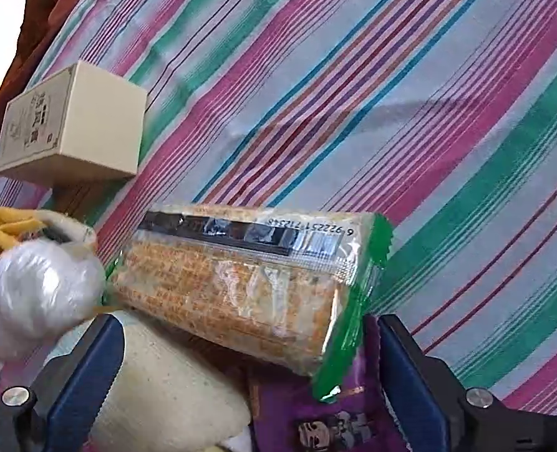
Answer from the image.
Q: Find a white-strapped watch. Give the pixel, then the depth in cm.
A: Not in frame.
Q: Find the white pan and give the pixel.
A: Not visible.
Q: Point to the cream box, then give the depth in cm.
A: [72, 127], 16.1 centimeters
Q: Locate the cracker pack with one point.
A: [247, 277]
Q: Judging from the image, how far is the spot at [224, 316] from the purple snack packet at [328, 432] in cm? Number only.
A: 4.8
